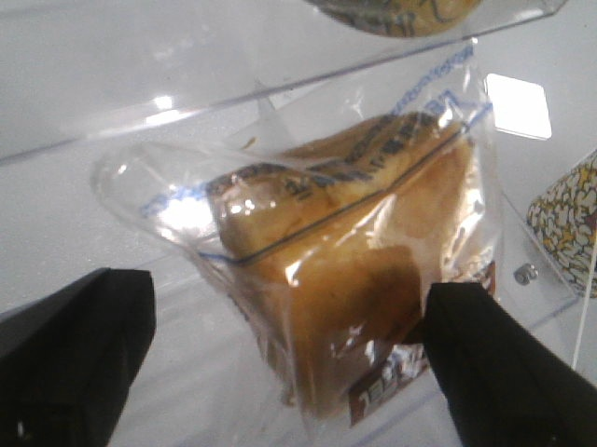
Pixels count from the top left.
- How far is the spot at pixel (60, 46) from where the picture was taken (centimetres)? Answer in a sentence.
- The camera is separated from the spot at pixel (60, 46) by 35.7 centimetres.
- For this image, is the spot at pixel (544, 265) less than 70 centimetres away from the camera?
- yes
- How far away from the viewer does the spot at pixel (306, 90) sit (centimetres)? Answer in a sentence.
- The distance between the lens and the spot at pixel (306, 90) is 35.3 centimetres.
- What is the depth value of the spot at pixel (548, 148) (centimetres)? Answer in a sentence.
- From where the picture was taken, the spot at pixel (548, 148) is about 38.9 centimetres away.
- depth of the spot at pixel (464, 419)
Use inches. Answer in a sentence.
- Along the camera's viewing axis, the spot at pixel (464, 419) is 3.3 inches out.
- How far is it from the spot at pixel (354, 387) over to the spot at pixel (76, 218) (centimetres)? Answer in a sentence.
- Measured in 3D, the distance from the spot at pixel (354, 387) to the spot at pixel (76, 218) is 23.6 centimetres.
